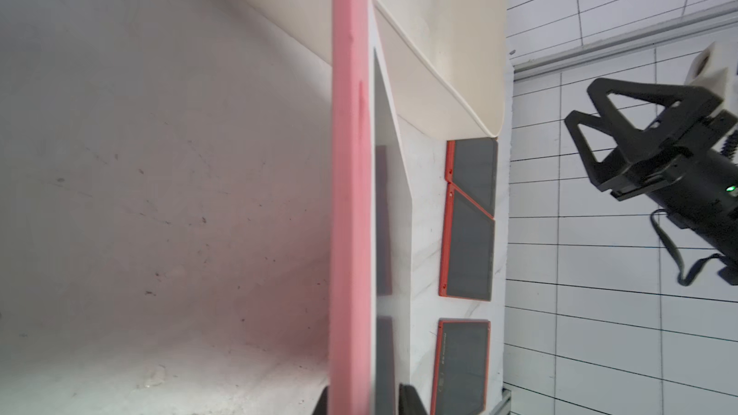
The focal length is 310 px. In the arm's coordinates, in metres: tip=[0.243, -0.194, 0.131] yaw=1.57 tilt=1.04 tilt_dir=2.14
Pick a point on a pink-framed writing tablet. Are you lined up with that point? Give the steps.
Pink-framed writing tablet: pixel (351, 186)
Spot straight below the gripper: (184, 330)
Error right in the image ≈ -0.030 m (measured parallel to the ground, though from here the point appears right of the landing spot)
Error up in the image ≈ 0.056 m
Image right, in the arm's axes = (cos(yaw), sin(yaw)) = (cos(1.57), sin(1.57)) = (0.001, 1.000)
Image up, in the arm's axes = (-sin(yaw), cos(yaw)) = (-1.000, 0.001)
Move = error right * image right + error up * image up = -0.030 * (0.001, 1.000) + 0.056 * (-1.000, 0.001) = (-0.056, -0.030) m
New position = tip + move = (0.243, -0.194) + (-0.056, -0.030) = (0.187, -0.224) m
Distance to move = sqrt((-0.056)^2 + (-0.030)^2) = 0.064 m
Lined up (within 0.02 m)? 0.064 >= 0.02, so no
